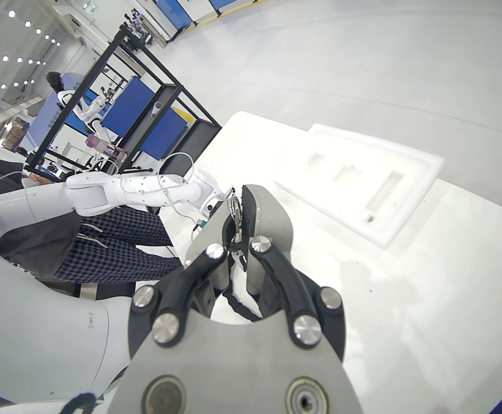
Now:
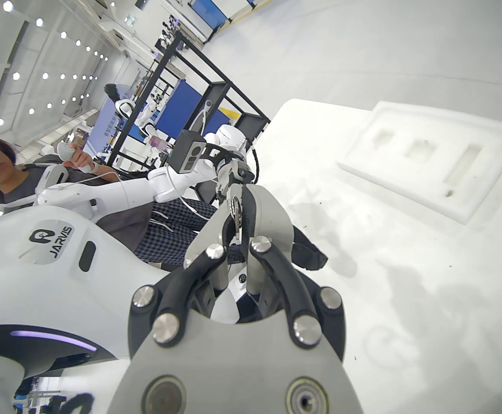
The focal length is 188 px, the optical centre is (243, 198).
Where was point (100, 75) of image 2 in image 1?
[50, 61]
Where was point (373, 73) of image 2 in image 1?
[323, 94]
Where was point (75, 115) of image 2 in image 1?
[15, 102]
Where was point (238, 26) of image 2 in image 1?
[203, 31]
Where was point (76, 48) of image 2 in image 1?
[25, 29]
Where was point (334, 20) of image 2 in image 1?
[293, 40]
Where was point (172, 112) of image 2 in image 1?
[121, 110]
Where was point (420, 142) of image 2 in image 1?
[348, 167]
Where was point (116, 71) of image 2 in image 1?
[68, 58]
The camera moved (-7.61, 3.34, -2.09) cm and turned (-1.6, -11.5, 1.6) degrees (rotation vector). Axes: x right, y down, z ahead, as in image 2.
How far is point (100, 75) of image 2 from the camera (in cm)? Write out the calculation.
Same point in image 1: (50, 61)
Lens distortion: too large to triangulate
Depth ≈ 536.3 cm
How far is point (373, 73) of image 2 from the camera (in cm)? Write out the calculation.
Same point in image 1: (323, 94)
Lens distortion: too large to triangulate
Depth ≈ 129.3 cm
